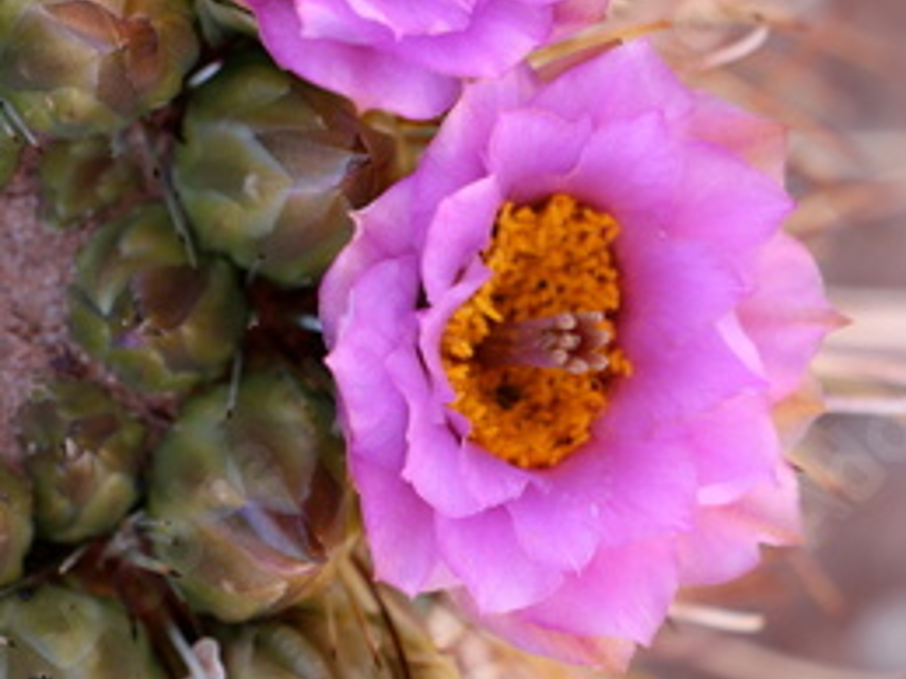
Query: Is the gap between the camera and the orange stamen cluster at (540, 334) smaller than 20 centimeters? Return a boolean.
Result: false
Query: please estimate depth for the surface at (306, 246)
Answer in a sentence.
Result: From the viewpoint of this photo, the surface at (306, 246) is 26.0 centimeters away.
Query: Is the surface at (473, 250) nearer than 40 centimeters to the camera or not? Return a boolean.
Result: true
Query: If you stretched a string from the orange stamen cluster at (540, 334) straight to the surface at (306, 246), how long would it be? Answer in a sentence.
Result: Going straight from the orange stamen cluster at (540, 334) to the surface at (306, 246) covers 2.0 centimeters.
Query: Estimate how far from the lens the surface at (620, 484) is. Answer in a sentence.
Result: From the look of it, the surface at (620, 484) is 25.4 centimeters from the camera.
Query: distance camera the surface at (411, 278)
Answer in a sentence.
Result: The camera is separated from the surface at (411, 278) by 25.1 centimeters.
